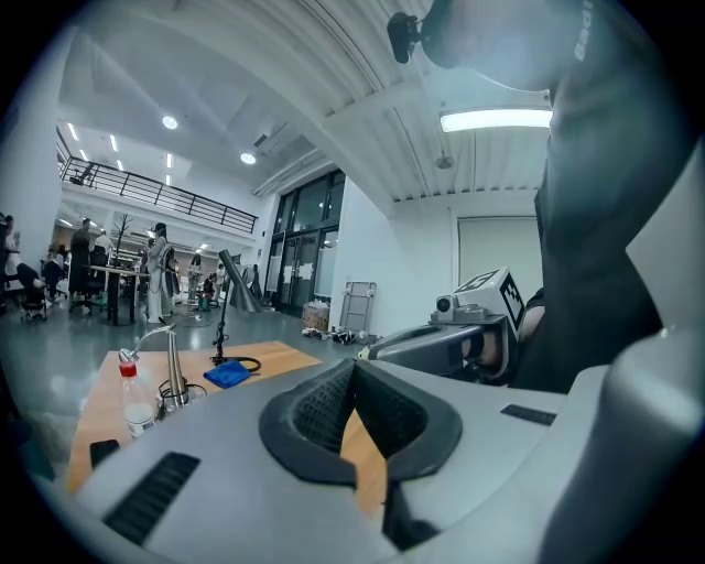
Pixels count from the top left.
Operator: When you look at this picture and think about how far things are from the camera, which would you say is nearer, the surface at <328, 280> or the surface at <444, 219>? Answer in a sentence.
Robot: The nearer to the camera, of the surface at <328, 280> and the surface at <444, 219>, is the surface at <444, 219>.
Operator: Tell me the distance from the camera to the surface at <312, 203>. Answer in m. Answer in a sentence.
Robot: From the lens, the surface at <312, 203> is about 4.31 m away.
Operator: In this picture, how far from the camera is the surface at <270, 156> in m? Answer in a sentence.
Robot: The z-distance from the camera to the surface at <270, 156> is 3.63 m.
